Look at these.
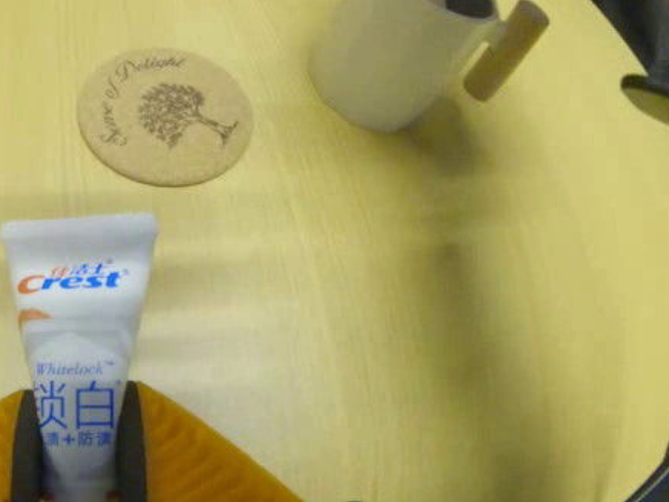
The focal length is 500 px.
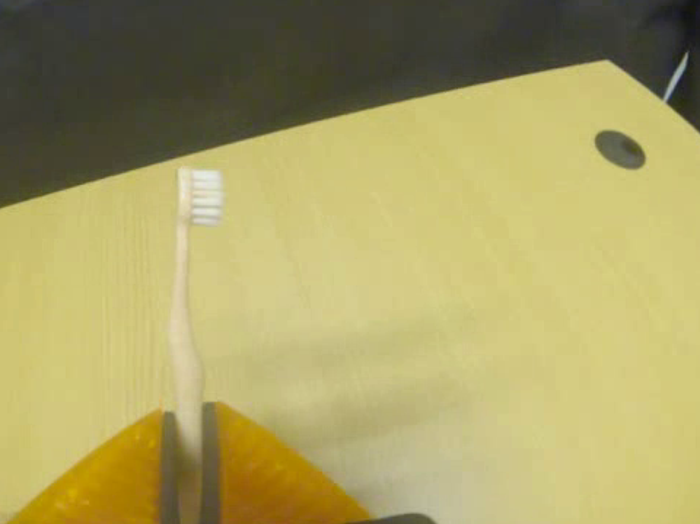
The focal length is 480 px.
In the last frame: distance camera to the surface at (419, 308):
30.8 cm
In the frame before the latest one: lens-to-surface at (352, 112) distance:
29.0 cm
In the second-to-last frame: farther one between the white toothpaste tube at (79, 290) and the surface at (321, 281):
the surface at (321, 281)
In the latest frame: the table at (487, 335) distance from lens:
29.4 cm
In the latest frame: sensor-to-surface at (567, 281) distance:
31.6 cm
